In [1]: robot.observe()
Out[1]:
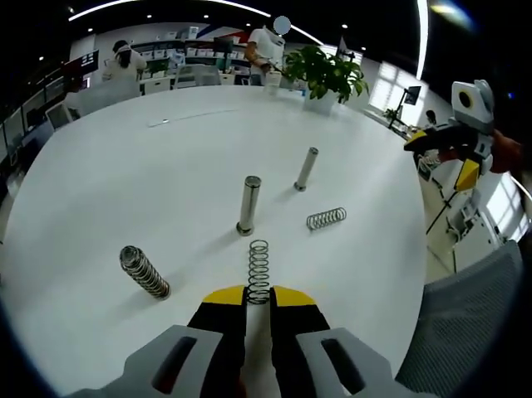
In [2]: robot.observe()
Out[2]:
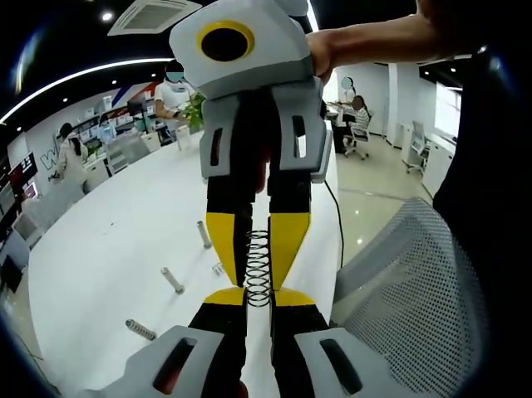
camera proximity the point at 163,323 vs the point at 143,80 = point at 163,323
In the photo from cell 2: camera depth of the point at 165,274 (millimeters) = 204
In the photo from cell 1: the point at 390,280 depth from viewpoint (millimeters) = 144
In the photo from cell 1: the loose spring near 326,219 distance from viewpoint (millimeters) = 189
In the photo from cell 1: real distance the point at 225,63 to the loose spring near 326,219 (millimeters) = 4368
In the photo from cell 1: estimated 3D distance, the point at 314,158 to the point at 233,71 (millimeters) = 5112
